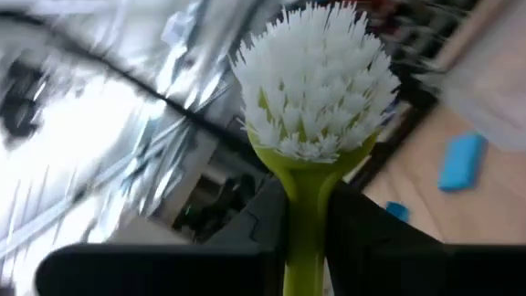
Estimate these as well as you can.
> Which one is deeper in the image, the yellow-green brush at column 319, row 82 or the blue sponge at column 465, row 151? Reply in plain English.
The blue sponge is the more distant one.
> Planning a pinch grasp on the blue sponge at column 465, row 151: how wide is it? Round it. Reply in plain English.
My estimate is 6 cm.
